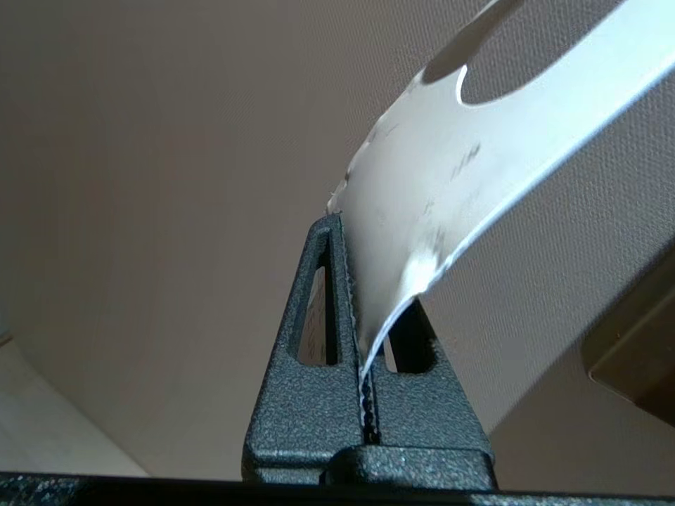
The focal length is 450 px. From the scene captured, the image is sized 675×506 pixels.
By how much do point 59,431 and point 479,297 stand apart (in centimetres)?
99.8

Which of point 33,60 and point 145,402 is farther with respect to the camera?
point 145,402

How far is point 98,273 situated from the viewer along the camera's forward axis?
479 millimetres

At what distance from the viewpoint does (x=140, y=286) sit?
17.27 inches

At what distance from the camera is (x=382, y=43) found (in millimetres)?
189

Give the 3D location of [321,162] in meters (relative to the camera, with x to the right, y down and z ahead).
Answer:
(-0.009, -0.047, 0.238)

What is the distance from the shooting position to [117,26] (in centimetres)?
26.7

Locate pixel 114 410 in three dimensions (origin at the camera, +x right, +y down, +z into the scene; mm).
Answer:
(-380, 268, 742)

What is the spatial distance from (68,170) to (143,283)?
125 mm

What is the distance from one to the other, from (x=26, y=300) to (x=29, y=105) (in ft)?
1.52

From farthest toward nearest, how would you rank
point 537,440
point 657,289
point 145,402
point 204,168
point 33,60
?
point 145,402 > point 33,60 > point 204,168 > point 537,440 > point 657,289

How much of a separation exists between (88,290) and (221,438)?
237 millimetres

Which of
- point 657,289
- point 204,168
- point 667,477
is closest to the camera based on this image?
point 657,289

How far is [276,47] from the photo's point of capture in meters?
0.22

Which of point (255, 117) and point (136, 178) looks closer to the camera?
point (255, 117)

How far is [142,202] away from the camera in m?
0.36

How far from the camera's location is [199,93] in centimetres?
26.0

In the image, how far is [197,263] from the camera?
357mm

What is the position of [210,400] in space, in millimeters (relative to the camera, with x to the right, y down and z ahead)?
(-139, 160, 483)

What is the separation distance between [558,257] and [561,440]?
11.2 centimetres

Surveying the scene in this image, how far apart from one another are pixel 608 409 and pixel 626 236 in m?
0.09

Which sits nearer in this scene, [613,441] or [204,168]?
[613,441]

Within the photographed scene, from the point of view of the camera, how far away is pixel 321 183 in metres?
0.25
